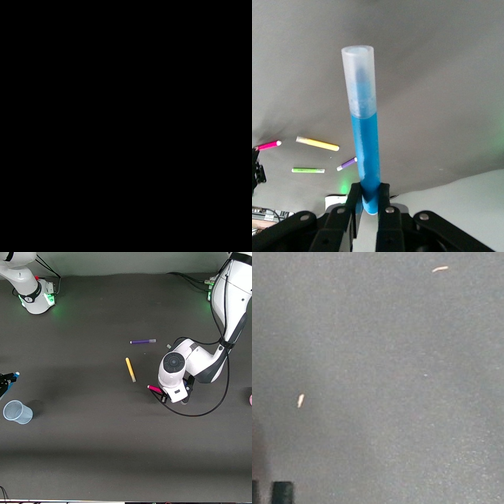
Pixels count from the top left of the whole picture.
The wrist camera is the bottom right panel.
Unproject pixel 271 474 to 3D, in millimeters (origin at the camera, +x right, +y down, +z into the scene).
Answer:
(-42, 38, 178)

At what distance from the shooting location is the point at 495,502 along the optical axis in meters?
0.20

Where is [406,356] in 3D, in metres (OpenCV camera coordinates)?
(0.010, -0.009, 0.180)

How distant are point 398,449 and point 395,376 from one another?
2.9cm

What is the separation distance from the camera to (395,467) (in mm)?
186

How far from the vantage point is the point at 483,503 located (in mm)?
195

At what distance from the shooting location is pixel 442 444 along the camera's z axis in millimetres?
188

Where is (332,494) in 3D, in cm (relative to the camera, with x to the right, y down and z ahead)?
(-1.8, 4.6, 18.4)

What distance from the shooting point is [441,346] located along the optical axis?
182 mm

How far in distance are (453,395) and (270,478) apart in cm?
7.9

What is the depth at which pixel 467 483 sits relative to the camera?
192 millimetres

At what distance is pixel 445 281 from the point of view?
0.18 metres

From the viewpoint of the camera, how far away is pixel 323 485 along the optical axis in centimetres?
18.3

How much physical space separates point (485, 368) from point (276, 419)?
8.4cm

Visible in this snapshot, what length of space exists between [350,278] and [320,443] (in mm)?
65

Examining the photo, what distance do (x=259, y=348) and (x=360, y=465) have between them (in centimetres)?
6.1

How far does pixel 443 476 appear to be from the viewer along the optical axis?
0.624 ft

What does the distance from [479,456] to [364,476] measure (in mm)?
46
